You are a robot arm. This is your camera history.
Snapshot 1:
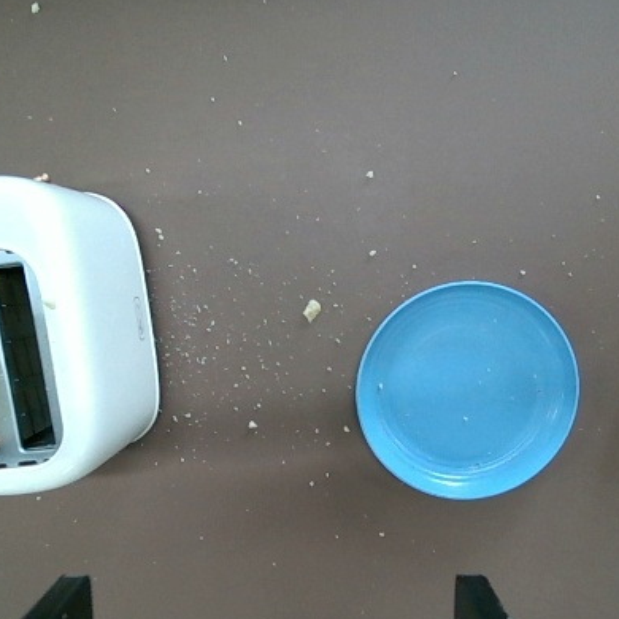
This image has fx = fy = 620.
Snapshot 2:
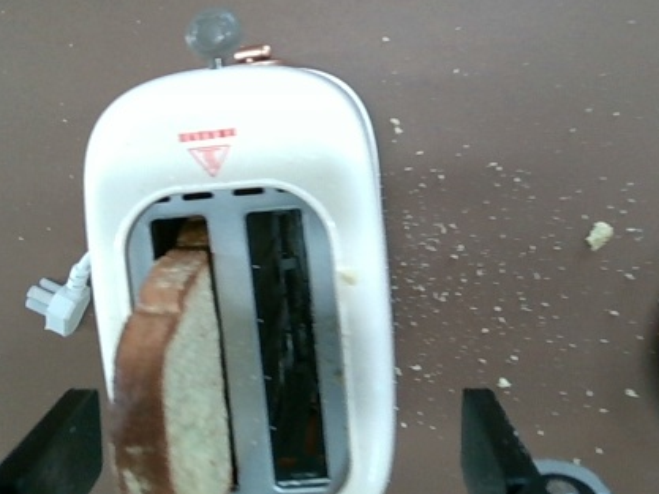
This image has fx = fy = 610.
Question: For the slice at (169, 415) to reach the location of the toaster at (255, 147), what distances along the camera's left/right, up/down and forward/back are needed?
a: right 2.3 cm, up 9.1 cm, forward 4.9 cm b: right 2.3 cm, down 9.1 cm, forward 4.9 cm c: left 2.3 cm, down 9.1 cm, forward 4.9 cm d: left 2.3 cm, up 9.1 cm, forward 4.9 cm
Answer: a

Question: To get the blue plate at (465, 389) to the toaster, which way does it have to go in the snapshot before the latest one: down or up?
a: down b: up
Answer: b

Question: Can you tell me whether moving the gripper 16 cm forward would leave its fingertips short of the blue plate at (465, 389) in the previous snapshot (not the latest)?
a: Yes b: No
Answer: a

